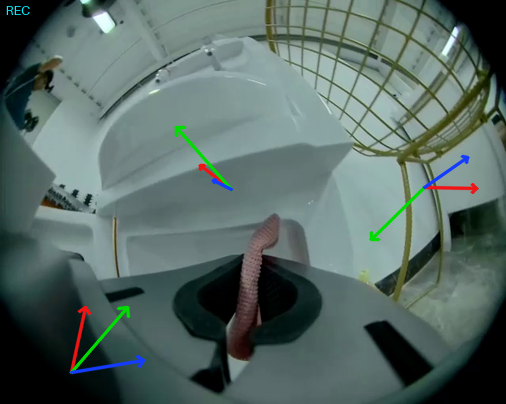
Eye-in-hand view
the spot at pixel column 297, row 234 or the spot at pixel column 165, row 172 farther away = The spot at pixel column 297, row 234
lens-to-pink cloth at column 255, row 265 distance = 8.3cm
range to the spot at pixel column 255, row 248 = 8.7cm
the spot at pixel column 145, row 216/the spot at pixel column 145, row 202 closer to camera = The spot at pixel column 145, row 202
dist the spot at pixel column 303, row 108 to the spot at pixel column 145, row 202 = 14.1cm
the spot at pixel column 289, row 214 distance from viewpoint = 8.9cm
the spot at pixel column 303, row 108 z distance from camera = 6.0cm
